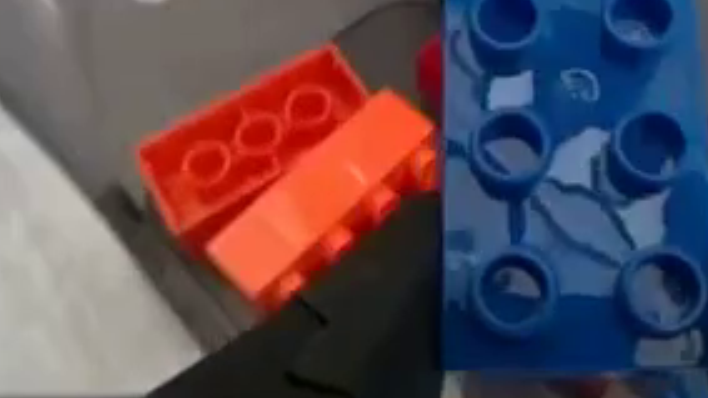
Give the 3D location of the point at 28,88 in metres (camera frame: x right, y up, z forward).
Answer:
(-0.075, 0.026, 0.201)

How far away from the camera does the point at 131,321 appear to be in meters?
0.25

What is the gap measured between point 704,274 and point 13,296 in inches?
8.67

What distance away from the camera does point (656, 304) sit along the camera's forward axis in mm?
86

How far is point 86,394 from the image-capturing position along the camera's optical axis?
0.24 m

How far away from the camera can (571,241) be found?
8.8 centimetres

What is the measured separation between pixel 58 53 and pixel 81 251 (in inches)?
2.87

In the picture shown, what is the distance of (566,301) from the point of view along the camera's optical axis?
8.7 cm

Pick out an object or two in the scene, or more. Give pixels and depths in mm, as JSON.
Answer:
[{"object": "orange blocks", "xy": [281, 161], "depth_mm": 224}, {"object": "long blue block", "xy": [571, 113], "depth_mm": 92}]

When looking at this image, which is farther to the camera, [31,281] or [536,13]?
[31,281]

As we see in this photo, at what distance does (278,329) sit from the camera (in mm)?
71

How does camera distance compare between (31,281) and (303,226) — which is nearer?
(303,226)

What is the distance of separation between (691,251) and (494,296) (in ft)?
0.07

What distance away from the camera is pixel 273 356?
0.07 metres

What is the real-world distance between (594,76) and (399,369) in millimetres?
41

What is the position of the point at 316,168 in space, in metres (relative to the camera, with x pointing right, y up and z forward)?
(-0.009, 0.008, 0.210)

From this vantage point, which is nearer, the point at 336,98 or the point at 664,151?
the point at 664,151

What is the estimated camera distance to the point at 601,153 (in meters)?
0.09
